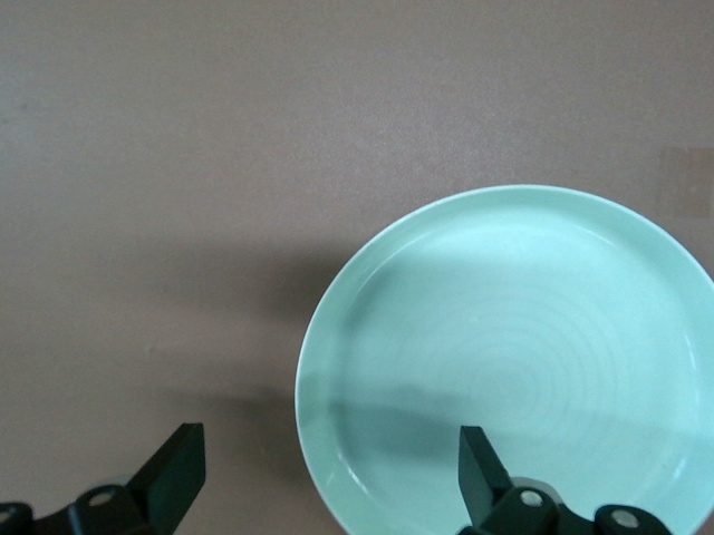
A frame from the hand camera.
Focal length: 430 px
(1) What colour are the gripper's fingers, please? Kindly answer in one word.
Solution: Black
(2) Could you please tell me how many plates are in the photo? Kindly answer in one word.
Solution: One
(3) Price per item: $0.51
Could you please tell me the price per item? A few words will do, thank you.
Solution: $0.51 per item
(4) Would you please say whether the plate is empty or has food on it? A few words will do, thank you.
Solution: It is empty
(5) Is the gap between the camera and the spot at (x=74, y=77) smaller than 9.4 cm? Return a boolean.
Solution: false
